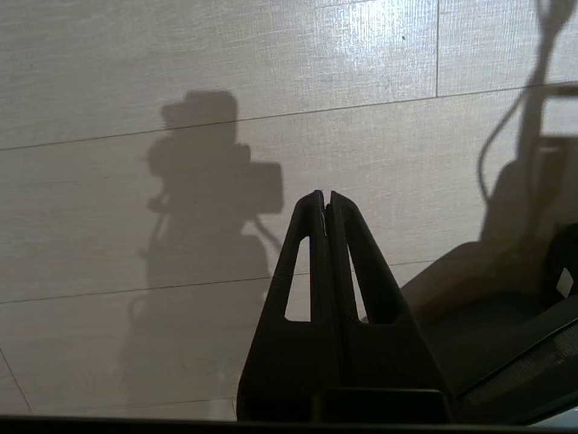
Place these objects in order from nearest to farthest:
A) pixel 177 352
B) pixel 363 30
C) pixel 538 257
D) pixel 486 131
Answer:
pixel 363 30 → pixel 486 131 → pixel 538 257 → pixel 177 352

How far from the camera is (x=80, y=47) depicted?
402 mm

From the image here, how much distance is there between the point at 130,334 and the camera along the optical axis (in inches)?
21.16

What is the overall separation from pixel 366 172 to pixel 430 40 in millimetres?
148

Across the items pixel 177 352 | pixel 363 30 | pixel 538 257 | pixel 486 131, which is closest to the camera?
pixel 363 30

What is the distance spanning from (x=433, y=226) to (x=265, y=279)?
21.8 centimetres

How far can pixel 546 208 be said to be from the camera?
0.459 m

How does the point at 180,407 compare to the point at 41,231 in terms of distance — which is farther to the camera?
the point at 180,407

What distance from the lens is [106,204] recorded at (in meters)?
0.466

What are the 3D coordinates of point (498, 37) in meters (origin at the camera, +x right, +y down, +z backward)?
(0.211, -0.181, -0.392)

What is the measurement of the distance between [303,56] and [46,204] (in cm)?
34.6

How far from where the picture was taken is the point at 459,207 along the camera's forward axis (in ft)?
1.512

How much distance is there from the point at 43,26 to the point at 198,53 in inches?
6.21

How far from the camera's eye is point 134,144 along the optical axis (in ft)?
1.439

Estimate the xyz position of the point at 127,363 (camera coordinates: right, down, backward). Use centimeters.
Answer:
(-23.2, 21.1, -55.9)

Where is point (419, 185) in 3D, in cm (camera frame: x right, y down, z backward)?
(15.1, -3.6, -45.2)

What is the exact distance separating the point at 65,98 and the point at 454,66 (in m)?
0.413

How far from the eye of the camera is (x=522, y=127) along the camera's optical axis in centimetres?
42.5

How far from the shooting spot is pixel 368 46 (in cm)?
39.8

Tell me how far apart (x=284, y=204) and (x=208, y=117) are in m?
0.129

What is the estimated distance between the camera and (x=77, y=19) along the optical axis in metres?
0.392

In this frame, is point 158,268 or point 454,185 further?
point 158,268

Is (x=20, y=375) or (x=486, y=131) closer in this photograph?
(x=486, y=131)
